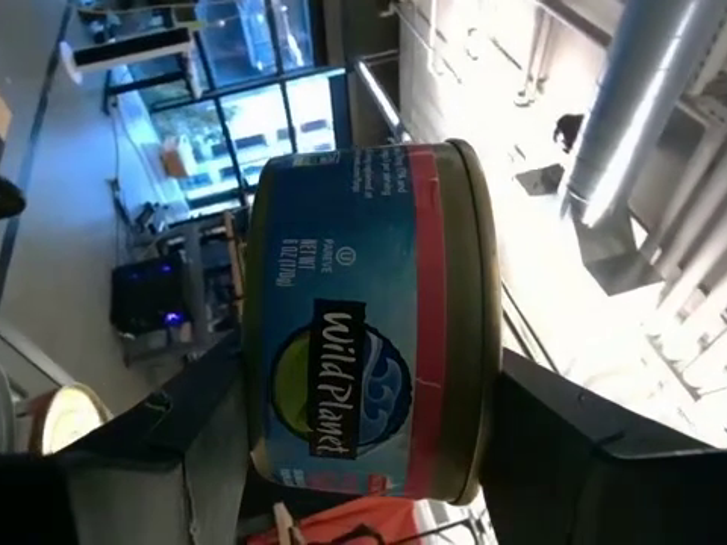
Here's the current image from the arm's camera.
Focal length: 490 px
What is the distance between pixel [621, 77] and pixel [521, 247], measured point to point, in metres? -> Estimated: 1.478 metres.
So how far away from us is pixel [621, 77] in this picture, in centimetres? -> 198.5 centimetres, roughly.
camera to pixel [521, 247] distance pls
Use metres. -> That's 3.342 metres.
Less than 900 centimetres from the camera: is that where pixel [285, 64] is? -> Yes
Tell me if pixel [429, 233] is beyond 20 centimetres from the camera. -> No
